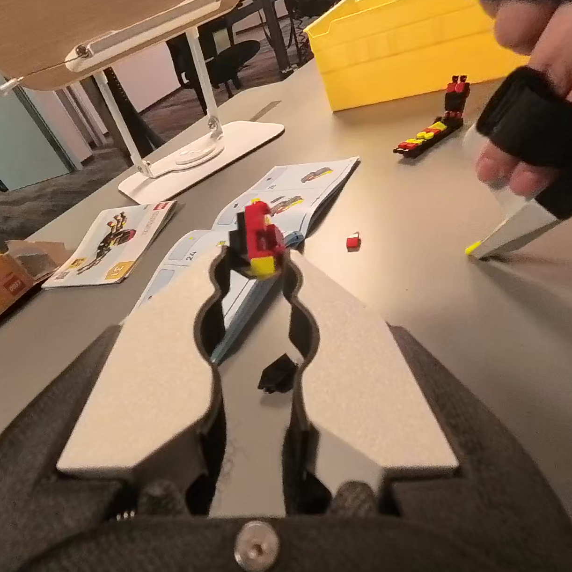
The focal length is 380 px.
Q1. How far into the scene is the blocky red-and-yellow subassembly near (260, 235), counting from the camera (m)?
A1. 0.132 m.

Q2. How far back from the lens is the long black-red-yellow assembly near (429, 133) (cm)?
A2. 36.2 cm.

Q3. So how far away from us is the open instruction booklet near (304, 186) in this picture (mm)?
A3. 364 mm.

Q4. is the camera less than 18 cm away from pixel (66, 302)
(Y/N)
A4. N.

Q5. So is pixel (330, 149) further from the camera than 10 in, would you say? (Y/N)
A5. Y.

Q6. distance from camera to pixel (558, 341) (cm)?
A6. 18.2 cm.

